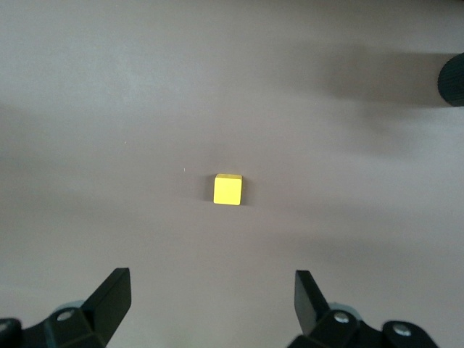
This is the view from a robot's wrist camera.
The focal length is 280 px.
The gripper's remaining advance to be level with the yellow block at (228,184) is 35.1 cm.
